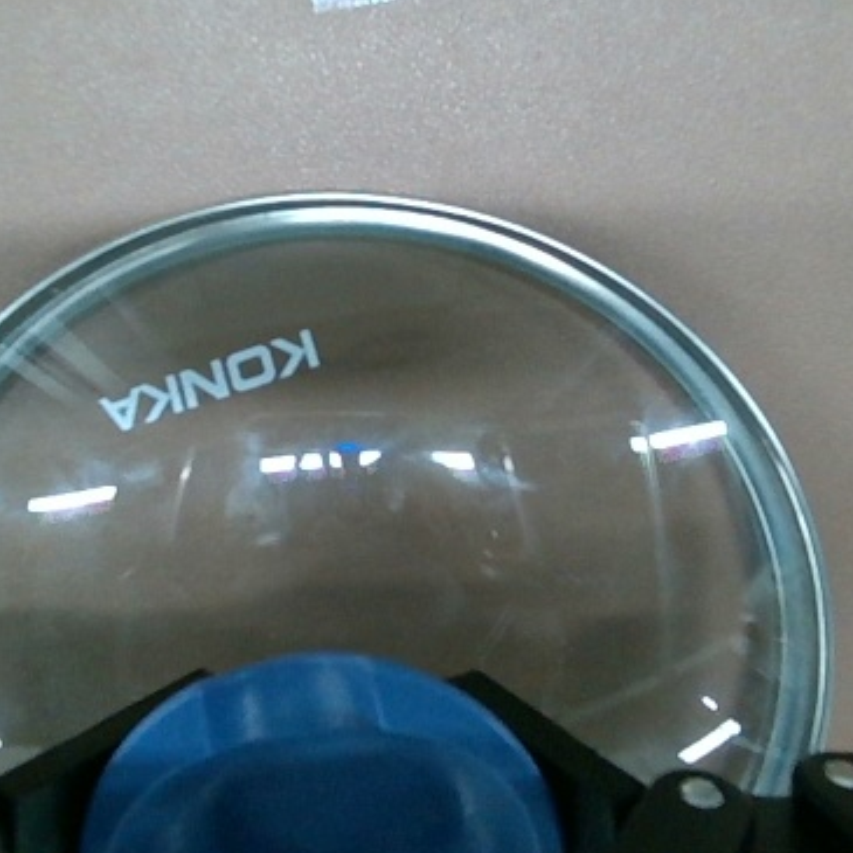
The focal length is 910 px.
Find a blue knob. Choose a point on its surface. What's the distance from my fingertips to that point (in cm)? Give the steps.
Where the fingertips would meet: at (343, 679), depth ≈ 16.4 cm
Blue knob: at (326, 774), depth ≈ 10.7 cm
Ahead = object depth - fingertip depth = 10.7 - 16.4 = -5.7 cm
Right of the fingertips ≈ 0.2 cm
Down from the fingertips ≈ -1.0 cm
Total distance = sqrt(ahead^2 + right^2 + down^2) = sqrt((-5.7)^2 + 0.2^2 + (-1.0)^2) = 5.8 cm
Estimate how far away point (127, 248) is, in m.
0.16
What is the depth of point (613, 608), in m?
0.17
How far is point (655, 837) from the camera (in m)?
0.10
